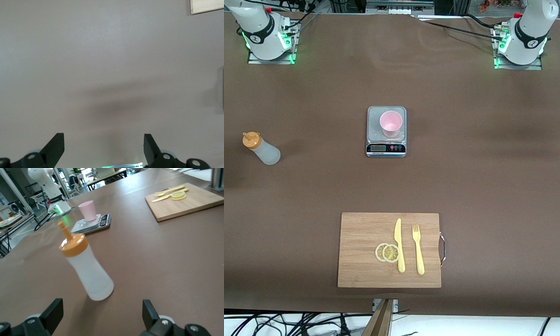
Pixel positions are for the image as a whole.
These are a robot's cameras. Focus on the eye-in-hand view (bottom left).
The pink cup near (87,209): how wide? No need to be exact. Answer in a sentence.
A gripper closing on the pink cup near (87,209) needs an opening of about 3in.
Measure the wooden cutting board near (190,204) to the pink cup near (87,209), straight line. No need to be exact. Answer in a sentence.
distance from the wooden cutting board near (190,204) to the pink cup near (87,209) is roughly 17in
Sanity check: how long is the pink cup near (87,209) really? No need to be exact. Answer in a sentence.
The longest visible dimension of the pink cup near (87,209) is 4in.
